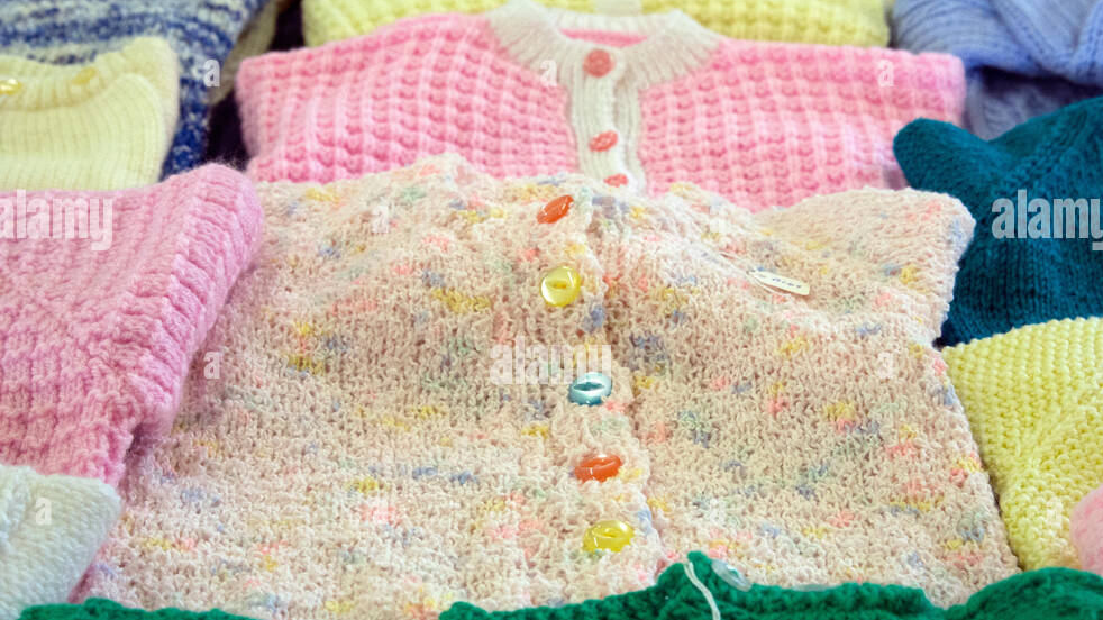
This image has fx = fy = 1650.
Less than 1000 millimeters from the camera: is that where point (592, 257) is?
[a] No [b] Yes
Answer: b
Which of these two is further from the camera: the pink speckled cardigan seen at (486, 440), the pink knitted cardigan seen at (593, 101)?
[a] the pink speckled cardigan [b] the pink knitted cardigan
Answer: b
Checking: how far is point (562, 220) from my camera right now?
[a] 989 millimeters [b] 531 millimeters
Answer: b
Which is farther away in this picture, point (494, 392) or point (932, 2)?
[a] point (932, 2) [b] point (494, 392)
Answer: a
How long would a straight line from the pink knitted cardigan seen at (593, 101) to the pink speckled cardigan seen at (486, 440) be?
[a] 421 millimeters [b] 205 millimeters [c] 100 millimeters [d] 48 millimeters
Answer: b
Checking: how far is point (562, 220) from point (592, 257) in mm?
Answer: 18 millimeters.
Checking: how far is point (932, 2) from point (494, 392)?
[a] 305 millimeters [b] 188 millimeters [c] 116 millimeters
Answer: a
